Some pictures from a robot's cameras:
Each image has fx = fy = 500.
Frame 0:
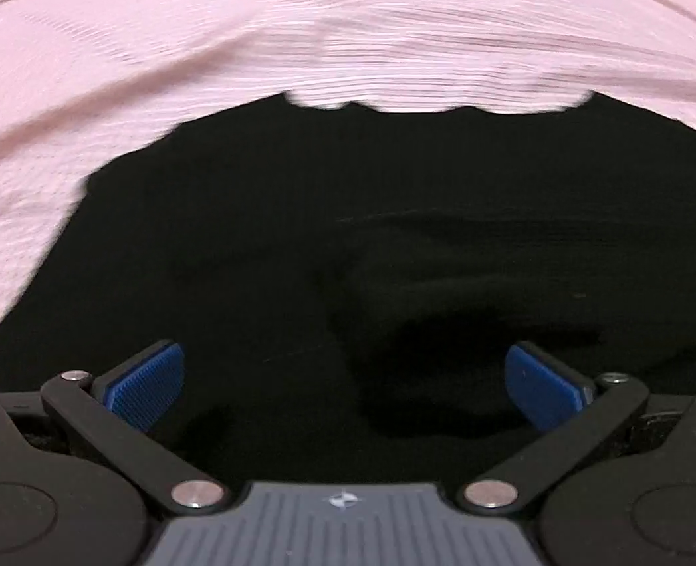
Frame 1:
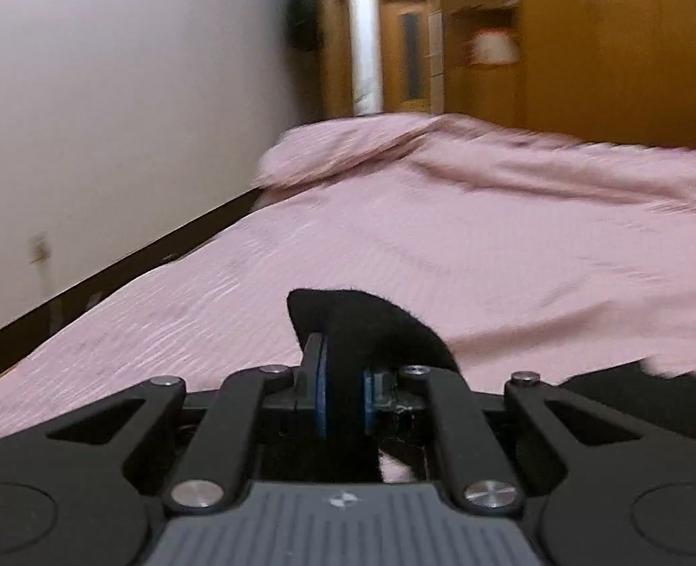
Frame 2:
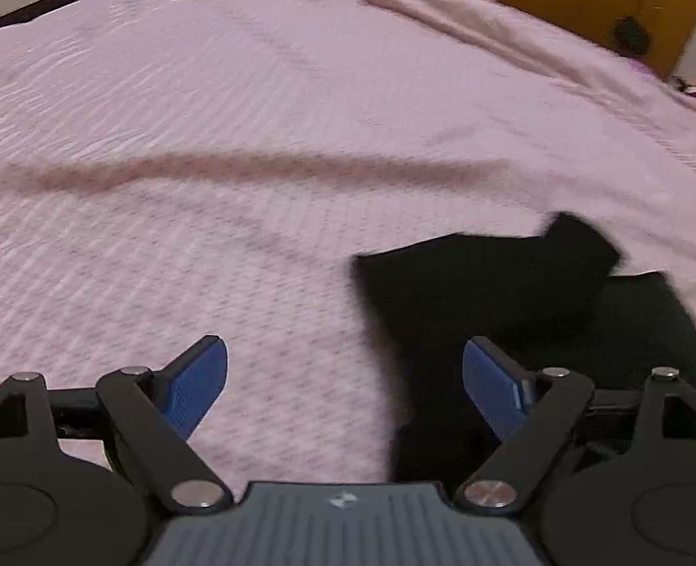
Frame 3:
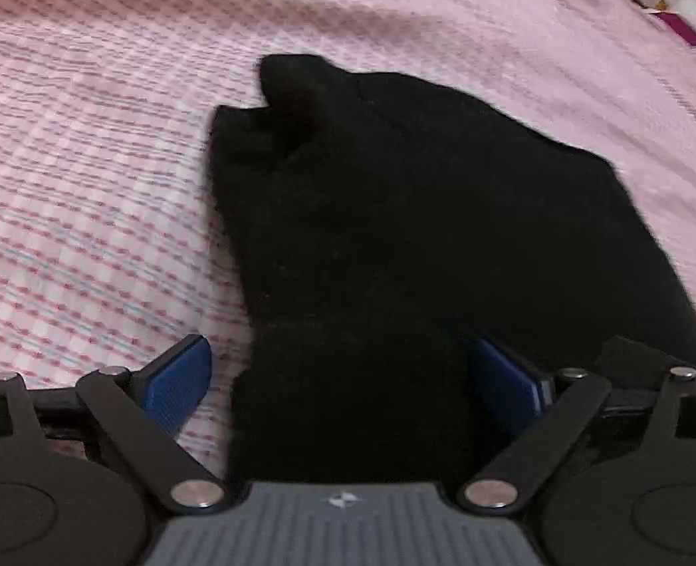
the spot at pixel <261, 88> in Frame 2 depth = 43.9 cm
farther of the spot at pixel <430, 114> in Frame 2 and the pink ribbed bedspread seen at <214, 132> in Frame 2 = The spot at pixel <430, 114> in Frame 2
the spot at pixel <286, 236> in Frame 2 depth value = 31.3 cm
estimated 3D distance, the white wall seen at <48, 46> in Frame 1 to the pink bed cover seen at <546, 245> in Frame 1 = 160.0 cm
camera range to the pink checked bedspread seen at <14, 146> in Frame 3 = 15.4 cm
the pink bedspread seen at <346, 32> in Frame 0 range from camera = 40.5 cm
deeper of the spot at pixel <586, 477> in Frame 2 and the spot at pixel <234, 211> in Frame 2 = The spot at pixel <234, 211> in Frame 2
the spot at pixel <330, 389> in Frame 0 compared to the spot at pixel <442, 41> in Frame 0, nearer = The spot at pixel <330, 389> in Frame 0
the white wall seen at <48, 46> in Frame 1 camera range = 129.8 cm
